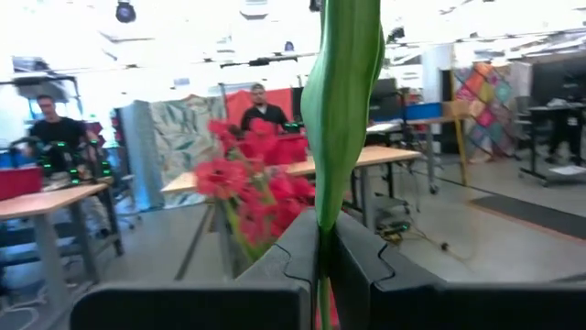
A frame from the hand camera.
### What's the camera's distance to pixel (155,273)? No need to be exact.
That's 8 feet.

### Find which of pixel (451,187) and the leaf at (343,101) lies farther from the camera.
It's pixel (451,187).

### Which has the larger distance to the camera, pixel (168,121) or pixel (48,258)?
It would be pixel (168,121).

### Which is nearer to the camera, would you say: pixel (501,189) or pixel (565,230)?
Pixel (565,230) sits closer.

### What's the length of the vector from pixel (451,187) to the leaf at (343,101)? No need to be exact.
Roughly 14 feet in a straight line.

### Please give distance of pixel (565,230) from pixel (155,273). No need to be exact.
roughly 11 feet

